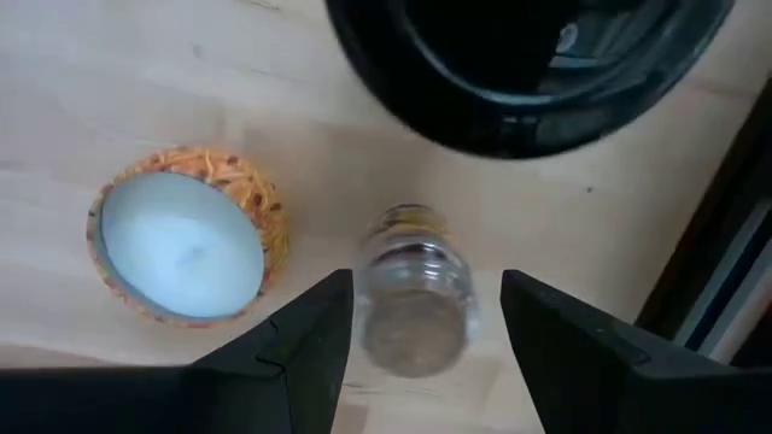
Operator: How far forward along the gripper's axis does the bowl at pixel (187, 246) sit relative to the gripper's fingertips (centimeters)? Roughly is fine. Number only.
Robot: 2
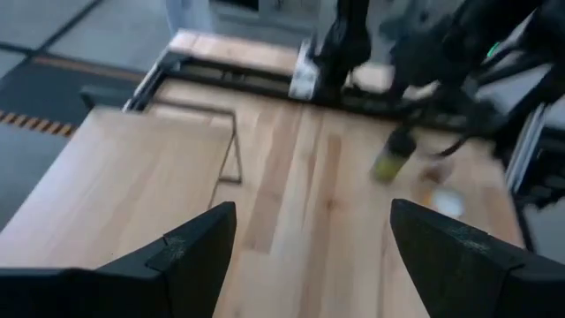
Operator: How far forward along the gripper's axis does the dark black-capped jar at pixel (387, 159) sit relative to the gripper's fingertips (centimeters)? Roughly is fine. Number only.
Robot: 35
